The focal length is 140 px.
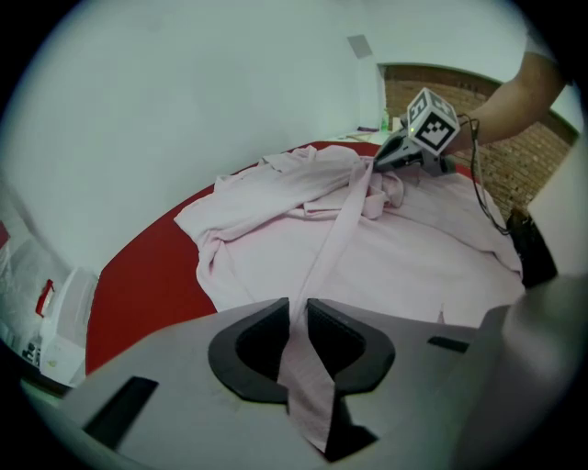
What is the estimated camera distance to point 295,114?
57.7cm

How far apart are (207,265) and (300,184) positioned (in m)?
0.211

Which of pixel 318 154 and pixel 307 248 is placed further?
pixel 318 154

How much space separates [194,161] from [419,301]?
63.0 cm

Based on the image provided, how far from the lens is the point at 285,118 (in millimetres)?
554

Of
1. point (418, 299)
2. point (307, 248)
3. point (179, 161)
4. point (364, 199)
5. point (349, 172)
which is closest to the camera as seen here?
point (418, 299)

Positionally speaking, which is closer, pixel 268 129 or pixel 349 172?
pixel 349 172

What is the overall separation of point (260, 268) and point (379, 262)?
0.122 m

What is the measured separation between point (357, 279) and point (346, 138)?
0.889m

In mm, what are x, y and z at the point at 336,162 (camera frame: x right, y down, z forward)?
(103, -185, 327)

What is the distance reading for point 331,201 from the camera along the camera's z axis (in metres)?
0.212

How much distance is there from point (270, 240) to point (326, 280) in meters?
0.084

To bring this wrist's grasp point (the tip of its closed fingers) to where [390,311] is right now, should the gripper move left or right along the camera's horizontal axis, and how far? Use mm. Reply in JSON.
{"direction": "right", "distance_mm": 68}

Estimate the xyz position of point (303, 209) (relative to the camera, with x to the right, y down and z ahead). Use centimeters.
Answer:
(1.1, -3.6, 20.9)

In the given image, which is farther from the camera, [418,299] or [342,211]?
[342,211]

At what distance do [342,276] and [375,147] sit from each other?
62.4 cm

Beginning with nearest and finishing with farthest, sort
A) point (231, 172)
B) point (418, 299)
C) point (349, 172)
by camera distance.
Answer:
point (418, 299) → point (349, 172) → point (231, 172)

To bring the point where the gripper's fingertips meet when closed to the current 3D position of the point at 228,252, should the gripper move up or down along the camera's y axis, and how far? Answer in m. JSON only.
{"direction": "up", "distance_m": 0.029}

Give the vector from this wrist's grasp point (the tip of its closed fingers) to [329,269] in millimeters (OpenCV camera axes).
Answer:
(24, -18, 21)

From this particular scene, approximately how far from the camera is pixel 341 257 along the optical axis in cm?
14.0

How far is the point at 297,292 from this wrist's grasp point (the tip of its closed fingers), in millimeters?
21

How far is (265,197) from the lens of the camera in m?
0.253

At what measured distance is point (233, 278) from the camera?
0.427 ft

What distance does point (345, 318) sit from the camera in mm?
71

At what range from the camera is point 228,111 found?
0.383 meters

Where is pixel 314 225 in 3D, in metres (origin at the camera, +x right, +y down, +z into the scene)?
(0.024, -0.011, 0.181)

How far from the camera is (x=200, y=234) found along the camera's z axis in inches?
7.37
